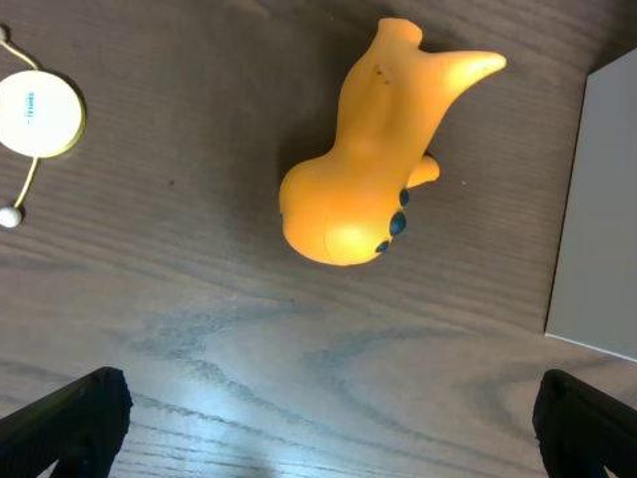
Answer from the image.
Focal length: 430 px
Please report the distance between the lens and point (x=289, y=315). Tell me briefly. Along the camera's viewing axis, point (x=289, y=315) is 10.8 in out.
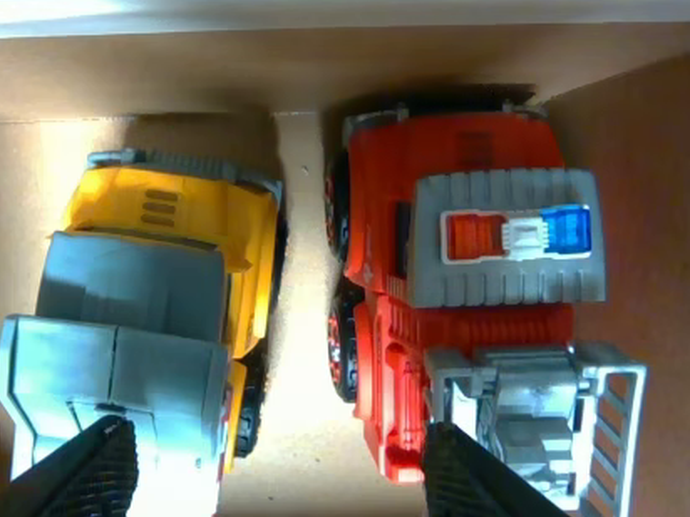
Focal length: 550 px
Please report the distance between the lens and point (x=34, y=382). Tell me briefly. Along the camera's viewing axis, point (x=34, y=382) is 3.9 in out.
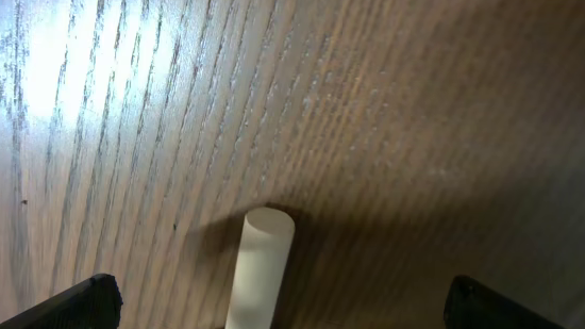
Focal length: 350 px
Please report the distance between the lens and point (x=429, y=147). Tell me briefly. Along the camera's viewing axis, point (x=429, y=147) is 4.1 in out.
